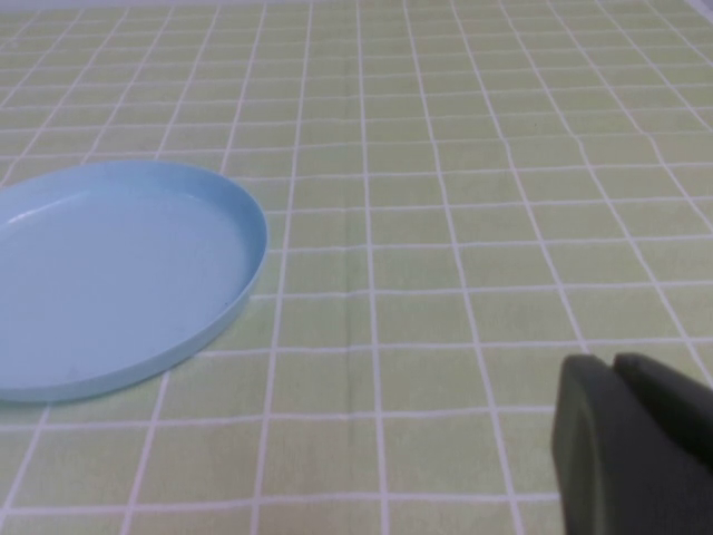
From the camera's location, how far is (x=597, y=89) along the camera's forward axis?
1.714ft

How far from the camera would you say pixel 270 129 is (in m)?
0.48

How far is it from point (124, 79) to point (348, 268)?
29.9cm

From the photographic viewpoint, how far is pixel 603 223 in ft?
1.27

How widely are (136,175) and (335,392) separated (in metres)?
0.21

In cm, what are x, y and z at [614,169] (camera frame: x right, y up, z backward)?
(17.1, 6.7, -43.1)

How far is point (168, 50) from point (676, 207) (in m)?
0.43

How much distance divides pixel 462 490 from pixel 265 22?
51.5 centimetres

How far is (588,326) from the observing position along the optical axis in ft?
1.06

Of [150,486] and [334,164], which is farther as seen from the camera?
[334,164]

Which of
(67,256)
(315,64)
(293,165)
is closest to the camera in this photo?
(67,256)

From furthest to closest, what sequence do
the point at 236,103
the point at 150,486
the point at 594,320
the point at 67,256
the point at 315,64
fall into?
the point at 315,64 > the point at 236,103 > the point at 67,256 > the point at 594,320 > the point at 150,486

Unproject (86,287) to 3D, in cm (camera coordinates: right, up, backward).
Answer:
(-13.3, -0.6, -34.4)

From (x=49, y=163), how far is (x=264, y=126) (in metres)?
0.14

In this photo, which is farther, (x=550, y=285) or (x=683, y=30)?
(x=683, y=30)

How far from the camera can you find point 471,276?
35.1 centimetres

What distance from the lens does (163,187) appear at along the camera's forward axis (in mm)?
412

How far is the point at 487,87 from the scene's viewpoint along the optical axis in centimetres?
52.7

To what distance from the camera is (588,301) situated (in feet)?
1.10

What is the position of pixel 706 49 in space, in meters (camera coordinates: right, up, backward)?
(0.311, 0.195, -0.583)

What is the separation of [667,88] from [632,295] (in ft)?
0.86

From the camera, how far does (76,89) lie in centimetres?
52.6

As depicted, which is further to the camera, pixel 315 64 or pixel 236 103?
pixel 315 64
